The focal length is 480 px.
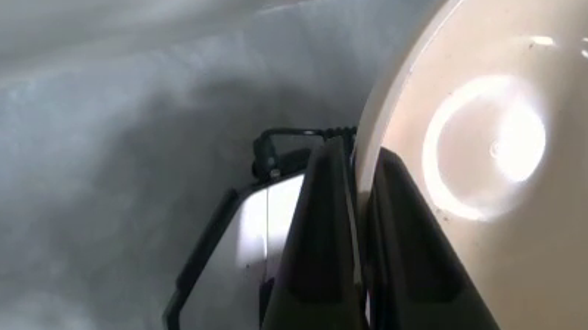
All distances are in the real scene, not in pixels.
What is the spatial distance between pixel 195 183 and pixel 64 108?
19.0cm

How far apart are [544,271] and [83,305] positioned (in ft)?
2.058

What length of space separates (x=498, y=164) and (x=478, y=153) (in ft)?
0.034

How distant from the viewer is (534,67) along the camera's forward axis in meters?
0.165

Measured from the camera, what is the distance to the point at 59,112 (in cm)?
61.1

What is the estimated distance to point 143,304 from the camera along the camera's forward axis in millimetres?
683

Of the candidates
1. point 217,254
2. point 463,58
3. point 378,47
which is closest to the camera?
point 463,58

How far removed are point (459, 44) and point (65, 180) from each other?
588mm

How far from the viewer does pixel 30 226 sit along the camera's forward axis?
61.4 centimetres

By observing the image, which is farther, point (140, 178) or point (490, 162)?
point (140, 178)

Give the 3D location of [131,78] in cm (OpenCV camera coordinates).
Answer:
(-21.0, -11.1, 63.6)

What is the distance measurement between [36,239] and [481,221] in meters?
0.597

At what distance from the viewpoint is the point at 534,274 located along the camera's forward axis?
175mm

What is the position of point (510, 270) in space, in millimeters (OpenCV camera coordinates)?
(83, 40, 176)

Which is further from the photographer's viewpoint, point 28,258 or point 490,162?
point 28,258

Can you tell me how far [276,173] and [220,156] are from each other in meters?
0.198

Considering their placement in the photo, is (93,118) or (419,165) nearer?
(419,165)

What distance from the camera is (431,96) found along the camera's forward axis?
0.157 meters

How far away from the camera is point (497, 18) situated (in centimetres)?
14.4

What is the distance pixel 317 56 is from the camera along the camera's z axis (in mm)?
725

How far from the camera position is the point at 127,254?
0.663 m

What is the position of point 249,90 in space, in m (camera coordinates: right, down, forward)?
(-0.062, -0.106, 0.695)

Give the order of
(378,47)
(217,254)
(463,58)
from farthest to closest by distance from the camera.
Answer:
(378,47), (217,254), (463,58)
